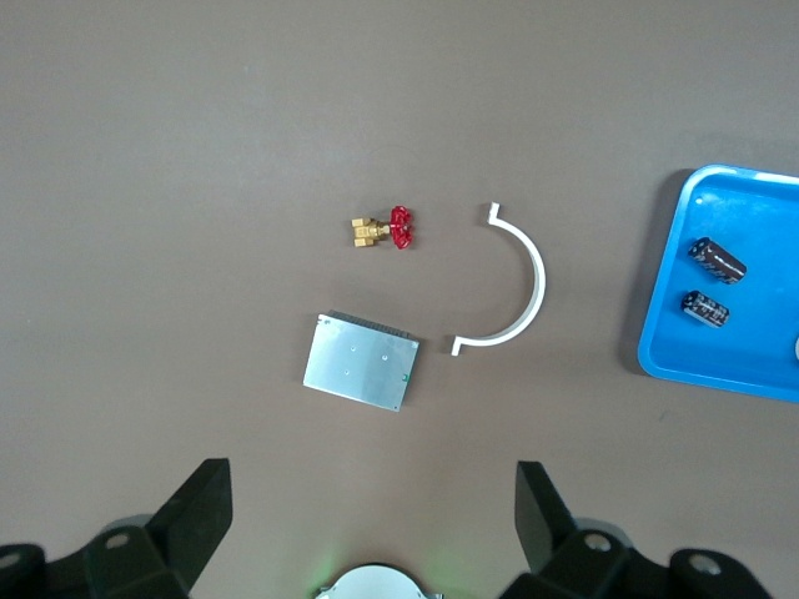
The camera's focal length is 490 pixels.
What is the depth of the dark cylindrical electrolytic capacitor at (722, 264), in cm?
55.8
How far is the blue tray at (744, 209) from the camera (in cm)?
58.6
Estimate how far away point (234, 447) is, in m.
0.692
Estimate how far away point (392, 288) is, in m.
0.634
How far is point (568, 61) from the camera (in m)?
0.568
